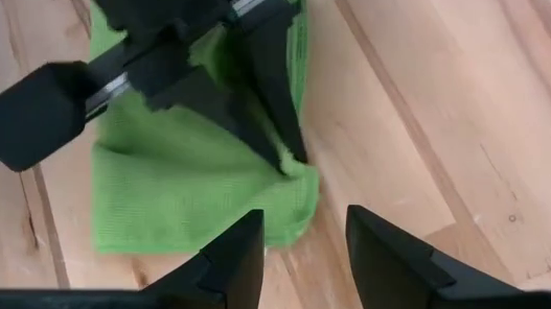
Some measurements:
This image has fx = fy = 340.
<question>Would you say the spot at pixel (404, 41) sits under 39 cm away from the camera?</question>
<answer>yes</answer>
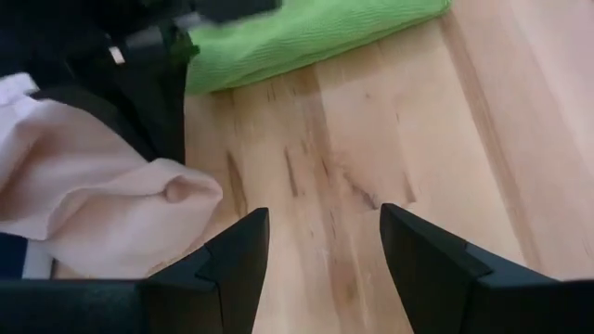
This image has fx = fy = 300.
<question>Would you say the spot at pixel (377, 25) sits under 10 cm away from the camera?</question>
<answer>no</answer>
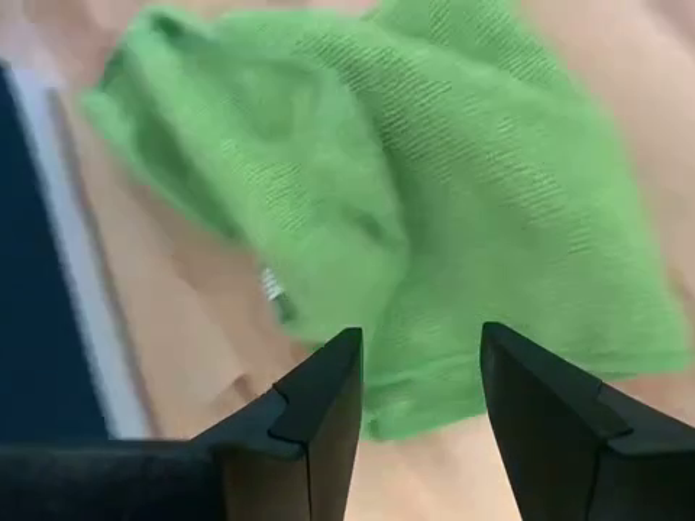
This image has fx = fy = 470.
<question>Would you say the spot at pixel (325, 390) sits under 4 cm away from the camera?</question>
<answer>no</answer>
